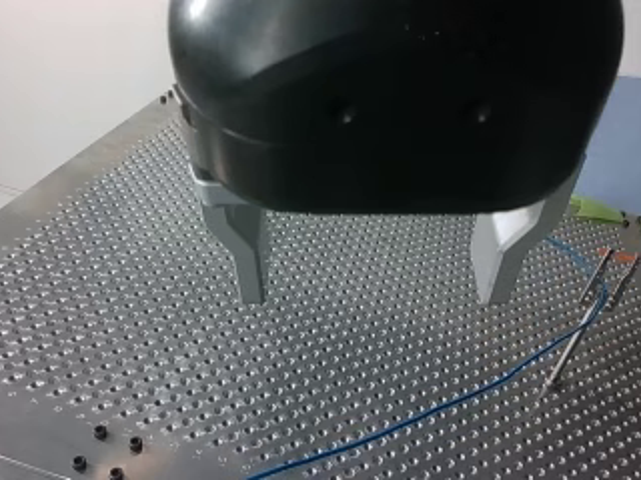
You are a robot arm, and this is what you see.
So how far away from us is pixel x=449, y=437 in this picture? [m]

0.539m

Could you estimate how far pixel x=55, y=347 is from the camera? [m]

0.546m

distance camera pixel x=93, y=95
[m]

1.626m

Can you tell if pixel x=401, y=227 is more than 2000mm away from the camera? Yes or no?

No

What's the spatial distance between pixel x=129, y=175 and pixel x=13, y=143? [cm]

116.1cm

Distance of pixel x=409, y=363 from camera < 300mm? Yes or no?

No

